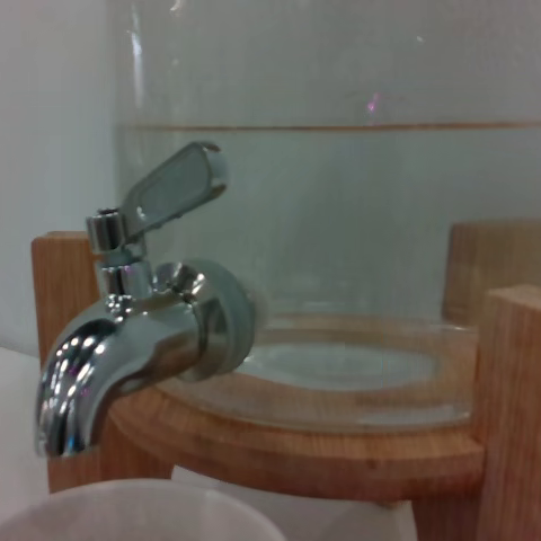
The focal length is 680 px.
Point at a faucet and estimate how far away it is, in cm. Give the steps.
Location: (130, 338)
Opposite edges: (86, 220), (171, 376)
Apparent size = sqrt((171 - 86)^2 + (376 - 220)^2) = 178 px
True size: about 4.5 cm
Depth = focal length * true size / apparent size = 680 * 4.5 / 178 = 17.2 cm
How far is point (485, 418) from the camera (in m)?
0.179
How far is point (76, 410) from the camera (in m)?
0.158
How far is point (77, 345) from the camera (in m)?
0.165
